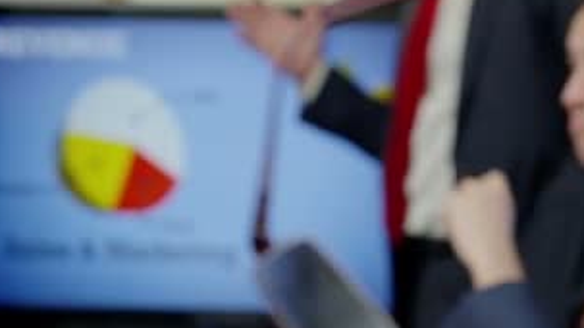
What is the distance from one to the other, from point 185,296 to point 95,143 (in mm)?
365

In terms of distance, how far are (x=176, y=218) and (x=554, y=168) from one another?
41.6 inches

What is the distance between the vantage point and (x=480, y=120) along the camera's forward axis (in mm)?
3200

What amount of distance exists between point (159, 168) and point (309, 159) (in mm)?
308

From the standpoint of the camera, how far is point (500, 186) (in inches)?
99.6

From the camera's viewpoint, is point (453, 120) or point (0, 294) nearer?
point (453, 120)

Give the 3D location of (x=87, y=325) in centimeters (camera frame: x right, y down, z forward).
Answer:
(-42, 33, 402)

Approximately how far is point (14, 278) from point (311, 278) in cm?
249

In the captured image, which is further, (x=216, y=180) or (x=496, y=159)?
(x=216, y=180)

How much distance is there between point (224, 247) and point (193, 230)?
0.07 meters

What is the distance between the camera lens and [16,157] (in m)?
3.99

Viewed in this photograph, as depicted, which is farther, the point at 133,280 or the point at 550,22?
the point at 133,280

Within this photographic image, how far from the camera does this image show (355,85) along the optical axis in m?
3.68

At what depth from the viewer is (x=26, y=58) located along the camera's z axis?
3979 millimetres

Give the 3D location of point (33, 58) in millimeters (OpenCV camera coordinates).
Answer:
(-528, -215, 3976)

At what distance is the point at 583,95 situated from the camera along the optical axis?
264 cm

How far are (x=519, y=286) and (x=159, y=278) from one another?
177 cm

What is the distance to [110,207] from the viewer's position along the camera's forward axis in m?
3.99

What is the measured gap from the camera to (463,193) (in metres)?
2.55

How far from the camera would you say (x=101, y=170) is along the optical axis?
3965mm

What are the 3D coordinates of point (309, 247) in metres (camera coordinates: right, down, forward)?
(0.01, 0.07, 1.62)
